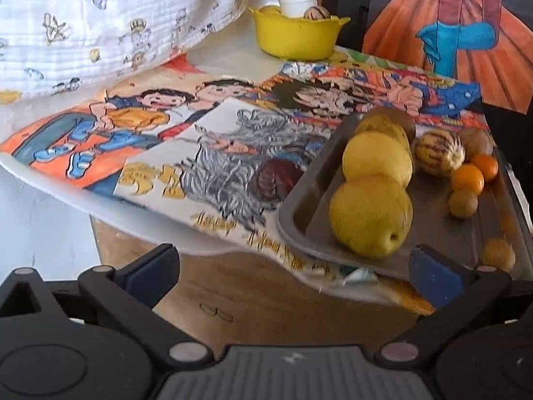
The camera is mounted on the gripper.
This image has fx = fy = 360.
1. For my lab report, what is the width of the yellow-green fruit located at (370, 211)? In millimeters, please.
~53 millimeters
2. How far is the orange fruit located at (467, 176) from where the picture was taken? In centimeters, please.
~31.4 centimeters
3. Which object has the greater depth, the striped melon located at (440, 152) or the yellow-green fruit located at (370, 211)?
the striped melon
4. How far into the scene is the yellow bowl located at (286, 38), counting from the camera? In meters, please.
~0.691 meters
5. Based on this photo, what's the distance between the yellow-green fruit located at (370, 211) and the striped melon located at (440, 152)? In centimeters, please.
~16.0 centimeters
